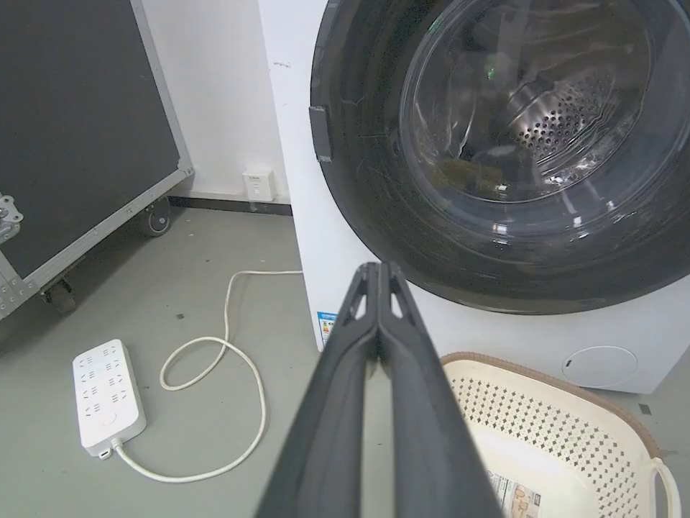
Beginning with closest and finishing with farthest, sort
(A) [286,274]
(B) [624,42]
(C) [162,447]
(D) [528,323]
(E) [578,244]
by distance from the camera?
(B) [624,42] < (E) [578,244] < (D) [528,323] < (C) [162,447] < (A) [286,274]

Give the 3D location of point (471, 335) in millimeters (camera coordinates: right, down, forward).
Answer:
(213, 131, 579)

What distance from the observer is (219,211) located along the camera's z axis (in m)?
1.33

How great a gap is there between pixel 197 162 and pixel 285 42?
946mm

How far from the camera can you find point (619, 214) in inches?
14.71

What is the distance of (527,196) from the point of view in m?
0.44

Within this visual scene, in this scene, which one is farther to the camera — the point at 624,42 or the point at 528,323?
the point at 528,323

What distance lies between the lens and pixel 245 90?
1.02 metres

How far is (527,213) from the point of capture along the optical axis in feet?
1.45

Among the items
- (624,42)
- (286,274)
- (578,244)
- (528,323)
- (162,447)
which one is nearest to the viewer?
(624,42)

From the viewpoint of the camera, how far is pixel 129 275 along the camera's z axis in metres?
1.06

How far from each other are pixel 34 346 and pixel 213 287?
404 mm

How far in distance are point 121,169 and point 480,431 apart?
3.446ft

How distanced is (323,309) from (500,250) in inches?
12.89

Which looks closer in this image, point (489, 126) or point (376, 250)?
point (489, 126)

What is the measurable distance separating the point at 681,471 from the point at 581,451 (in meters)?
0.18

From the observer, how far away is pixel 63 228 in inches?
33.01

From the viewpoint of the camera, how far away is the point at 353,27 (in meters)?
0.34

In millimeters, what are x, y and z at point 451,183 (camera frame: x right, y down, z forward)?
(142, -101, 458)

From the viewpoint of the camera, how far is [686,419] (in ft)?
1.78

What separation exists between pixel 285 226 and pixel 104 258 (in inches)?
21.88

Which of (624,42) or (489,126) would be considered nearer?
(624,42)

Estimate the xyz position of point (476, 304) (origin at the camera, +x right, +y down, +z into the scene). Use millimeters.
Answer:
(181, 64, 474)
